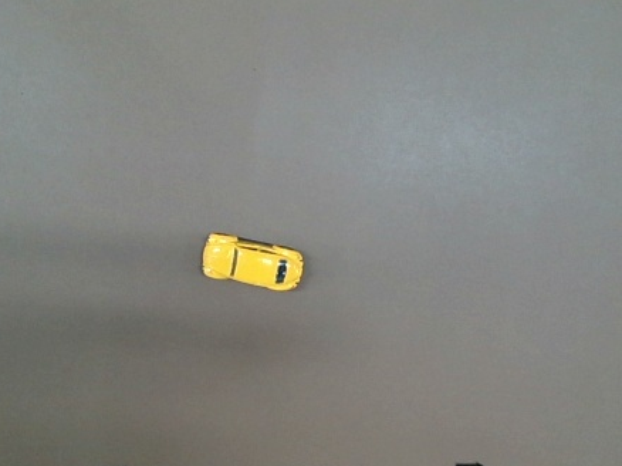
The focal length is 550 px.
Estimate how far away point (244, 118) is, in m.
0.572
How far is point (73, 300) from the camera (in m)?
0.606
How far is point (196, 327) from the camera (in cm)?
60.9
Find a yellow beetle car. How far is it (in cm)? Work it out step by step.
Location: (253, 263)
Opposite edges: (204, 253), (301, 272)
Size in the image = sqrt((301 - 204)^2 + (272 - 253)^2) = 99 px
Physical size ≈ 10.2 cm
Depth = focal length * physical size / size in the image = 550 * 10.2 / 99 = 56.7 cm
